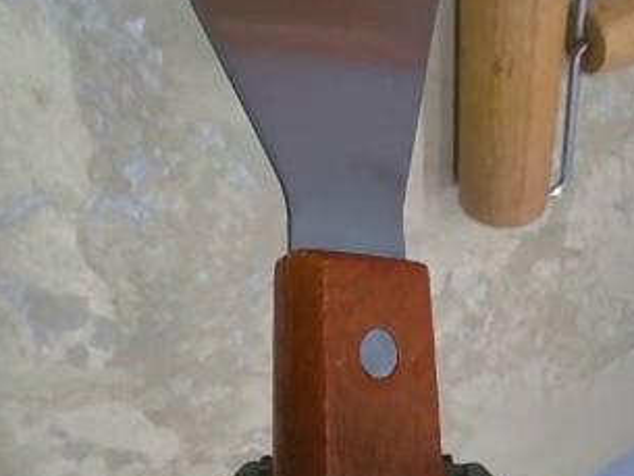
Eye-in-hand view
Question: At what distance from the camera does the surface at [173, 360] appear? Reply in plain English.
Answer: About 28.5 cm from the camera.

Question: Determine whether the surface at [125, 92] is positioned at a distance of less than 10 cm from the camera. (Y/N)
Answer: N.

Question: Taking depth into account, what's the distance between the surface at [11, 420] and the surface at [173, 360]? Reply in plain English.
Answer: Straight line: 5.0 cm.

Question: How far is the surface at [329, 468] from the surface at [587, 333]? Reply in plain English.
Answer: I get 33.3 cm.

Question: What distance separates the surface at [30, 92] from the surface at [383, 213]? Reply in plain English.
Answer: Best guess: 11.2 cm.

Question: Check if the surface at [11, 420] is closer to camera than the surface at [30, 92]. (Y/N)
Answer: N.

